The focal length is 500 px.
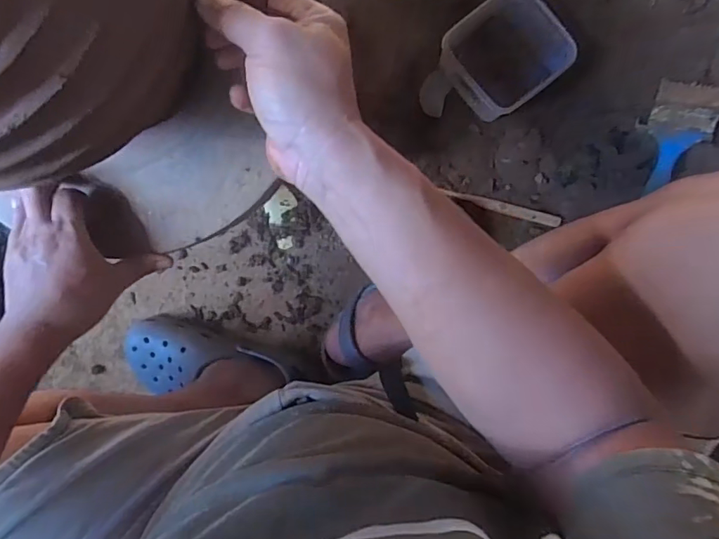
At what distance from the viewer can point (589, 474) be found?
272mm

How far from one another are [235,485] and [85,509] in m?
0.20

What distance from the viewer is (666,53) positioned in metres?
0.67

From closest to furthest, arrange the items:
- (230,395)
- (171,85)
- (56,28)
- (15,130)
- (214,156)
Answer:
(56,28), (15,130), (171,85), (214,156), (230,395)

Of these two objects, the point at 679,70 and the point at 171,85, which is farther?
the point at 679,70

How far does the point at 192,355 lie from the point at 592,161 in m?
0.61

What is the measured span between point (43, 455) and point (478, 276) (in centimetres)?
40.0

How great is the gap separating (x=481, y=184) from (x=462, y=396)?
18.05 inches

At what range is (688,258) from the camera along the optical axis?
37.3 centimetres

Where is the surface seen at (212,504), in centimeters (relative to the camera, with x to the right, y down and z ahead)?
(-9.1, 14.2, 31.7)

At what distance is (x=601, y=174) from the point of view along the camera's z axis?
0.70 m

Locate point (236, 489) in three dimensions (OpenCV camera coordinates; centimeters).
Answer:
(-7.8, 13.6, 32.5)

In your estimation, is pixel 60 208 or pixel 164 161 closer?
pixel 60 208

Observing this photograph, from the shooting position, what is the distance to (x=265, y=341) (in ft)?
2.39

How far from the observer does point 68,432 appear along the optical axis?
0.46m

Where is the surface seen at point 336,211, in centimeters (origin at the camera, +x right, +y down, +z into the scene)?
(-1.5, -3.6, 30.6)

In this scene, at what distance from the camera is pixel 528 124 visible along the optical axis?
695mm

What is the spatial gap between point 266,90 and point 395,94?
1.547 ft

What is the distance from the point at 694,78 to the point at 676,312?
43.8cm

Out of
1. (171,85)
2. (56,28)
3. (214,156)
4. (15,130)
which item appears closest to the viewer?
(56,28)

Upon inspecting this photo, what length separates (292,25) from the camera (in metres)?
0.27

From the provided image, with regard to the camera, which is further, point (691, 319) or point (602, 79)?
point (602, 79)

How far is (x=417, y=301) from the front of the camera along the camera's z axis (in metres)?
0.31
